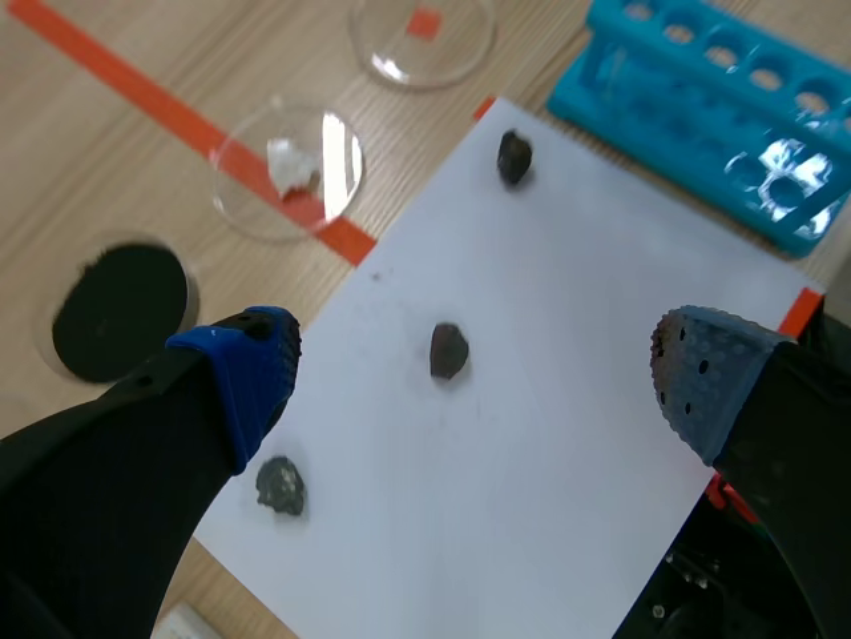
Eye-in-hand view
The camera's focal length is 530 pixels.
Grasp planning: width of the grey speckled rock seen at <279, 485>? roughly 2.3 centimetres
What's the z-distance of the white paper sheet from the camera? roughly 25.4 centimetres
